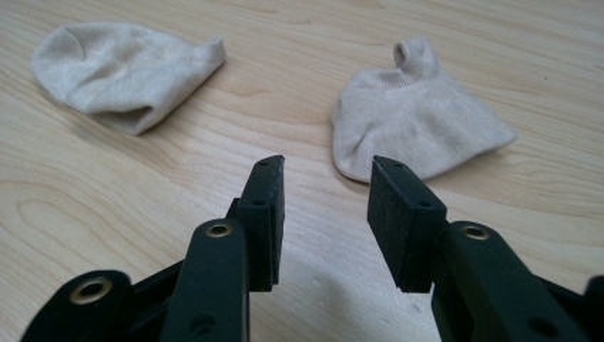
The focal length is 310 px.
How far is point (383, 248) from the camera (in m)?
0.090
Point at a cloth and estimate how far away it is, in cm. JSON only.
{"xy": [131, 86], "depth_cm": 15.8}
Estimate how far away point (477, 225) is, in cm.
7.0
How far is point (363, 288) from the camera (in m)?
0.130
